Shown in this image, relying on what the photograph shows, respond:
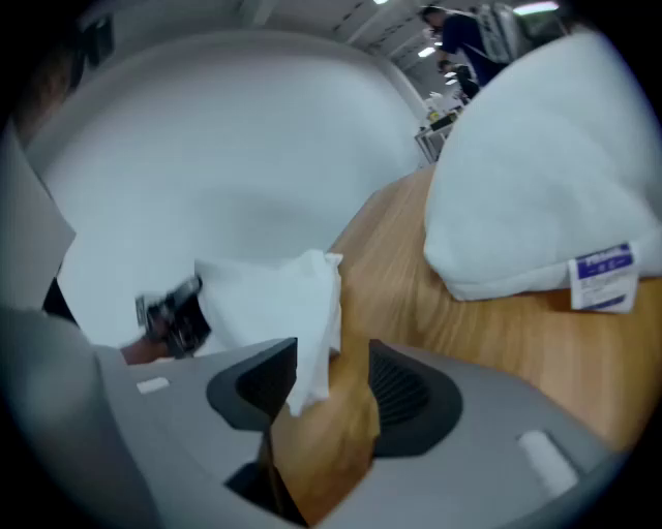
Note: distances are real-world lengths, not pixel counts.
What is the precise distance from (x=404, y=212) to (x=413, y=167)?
204.8cm

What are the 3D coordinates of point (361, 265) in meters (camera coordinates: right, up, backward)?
(0.069, -0.001, -0.356)

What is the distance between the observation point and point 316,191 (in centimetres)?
91.7

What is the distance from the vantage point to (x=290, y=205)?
0.82 meters

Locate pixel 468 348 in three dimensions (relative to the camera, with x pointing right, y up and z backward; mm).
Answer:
(146, -90, -123)

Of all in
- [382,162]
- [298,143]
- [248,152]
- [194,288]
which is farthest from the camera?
[382,162]

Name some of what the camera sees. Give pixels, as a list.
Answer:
- pillow (537, 196)
- small label (603, 276)
- cloth (270, 301)

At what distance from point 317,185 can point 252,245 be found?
1.801ft

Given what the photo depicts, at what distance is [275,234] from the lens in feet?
2.52

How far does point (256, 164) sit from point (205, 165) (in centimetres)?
26.5

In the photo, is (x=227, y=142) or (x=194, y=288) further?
(x=227, y=142)

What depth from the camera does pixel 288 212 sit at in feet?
2.66

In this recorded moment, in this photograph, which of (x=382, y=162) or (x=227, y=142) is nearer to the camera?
(x=227, y=142)

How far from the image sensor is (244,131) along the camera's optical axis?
2.186ft

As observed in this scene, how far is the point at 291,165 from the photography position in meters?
0.83

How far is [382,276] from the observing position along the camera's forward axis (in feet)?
0.94

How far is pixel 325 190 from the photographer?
957 mm

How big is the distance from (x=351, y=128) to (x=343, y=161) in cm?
46.8
